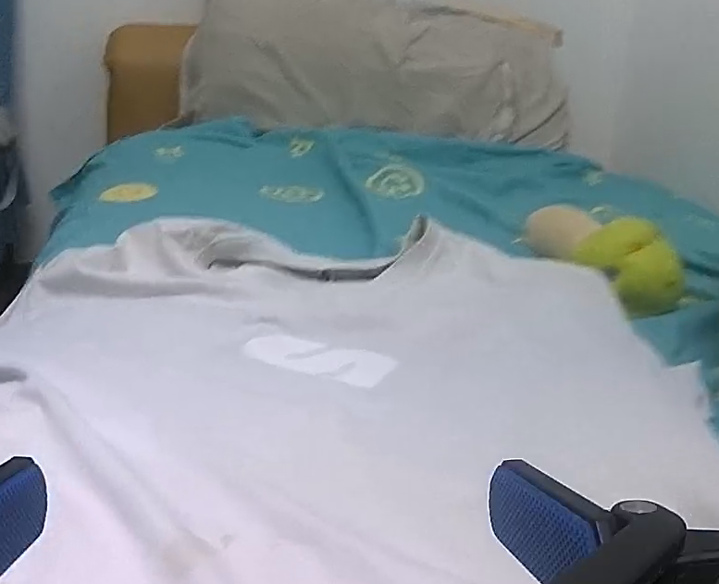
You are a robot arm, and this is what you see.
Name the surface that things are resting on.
A bed with a teal patterned sheet

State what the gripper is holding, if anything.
Nothing; its jaws are open

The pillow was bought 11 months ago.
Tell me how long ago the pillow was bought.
The pillow was bought 11 months ago.

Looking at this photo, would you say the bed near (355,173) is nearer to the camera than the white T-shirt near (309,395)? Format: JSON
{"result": false}

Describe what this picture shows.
A pale T-shirt with a white logo is spread out on a bed with a teal patterned sheet, with a yellow-green soft object to the right, a pillow at the back and two blue-padded gripper jaws in the foreground.

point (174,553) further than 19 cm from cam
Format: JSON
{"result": true}

